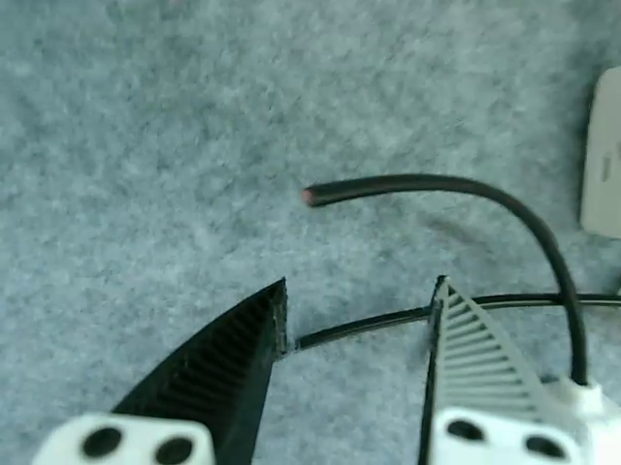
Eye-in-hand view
**Is pixel column 93, row 31 less than 190 millimetres away from where the picture was taken? Return a boolean.**
true

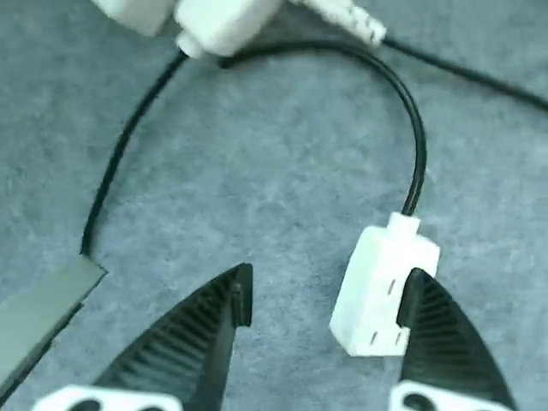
**Is the white outlet socket at pixel column 380, row 290 less than 80 millimetres away from where the picture was taken? Return a boolean.**
false

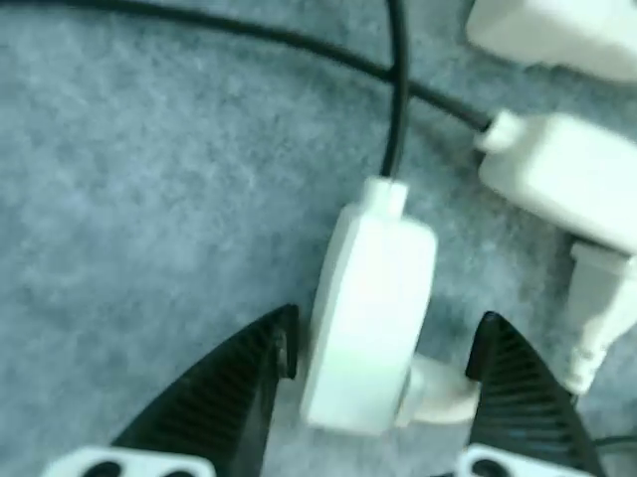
**Is the small white plug at pixel column 597, row 297 less than 45 millimetres away from where the picture was taken? Return a boolean.**
false

